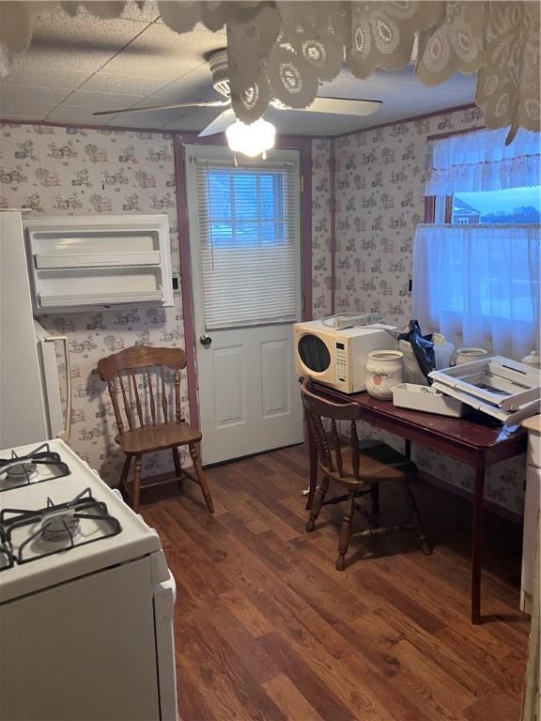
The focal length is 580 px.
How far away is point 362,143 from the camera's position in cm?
385

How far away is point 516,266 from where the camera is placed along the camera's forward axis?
9.42ft

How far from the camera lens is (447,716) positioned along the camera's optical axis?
1979 millimetres

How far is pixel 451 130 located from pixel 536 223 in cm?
80

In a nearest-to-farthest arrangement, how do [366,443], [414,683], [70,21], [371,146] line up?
1. [70,21]
2. [414,683]
3. [366,443]
4. [371,146]

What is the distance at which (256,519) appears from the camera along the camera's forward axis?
3.34 metres

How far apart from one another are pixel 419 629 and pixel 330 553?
0.66 meters

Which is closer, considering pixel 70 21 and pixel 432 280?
pixel 70 21

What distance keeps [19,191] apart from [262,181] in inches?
60.3

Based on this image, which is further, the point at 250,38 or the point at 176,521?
the point at 176,521

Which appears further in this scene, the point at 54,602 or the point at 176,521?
the point at 176,521

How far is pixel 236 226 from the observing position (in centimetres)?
387

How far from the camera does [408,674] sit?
2.17m

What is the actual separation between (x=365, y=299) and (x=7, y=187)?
7.56ft

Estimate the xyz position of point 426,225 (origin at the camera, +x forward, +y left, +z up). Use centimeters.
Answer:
(336, -90, 77)

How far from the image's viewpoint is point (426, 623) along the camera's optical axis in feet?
7.96

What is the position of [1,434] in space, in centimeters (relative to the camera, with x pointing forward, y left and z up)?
(225, 103, -28)

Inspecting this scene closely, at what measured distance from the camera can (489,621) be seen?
2426 millimetres

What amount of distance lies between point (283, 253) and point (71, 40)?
243cm

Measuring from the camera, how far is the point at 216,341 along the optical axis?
395cm

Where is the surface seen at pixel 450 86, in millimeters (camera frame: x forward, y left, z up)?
(2576, -793, 1207)

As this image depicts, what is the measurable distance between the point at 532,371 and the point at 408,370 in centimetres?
58

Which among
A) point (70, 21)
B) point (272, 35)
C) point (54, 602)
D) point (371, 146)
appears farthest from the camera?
point (371, 146)
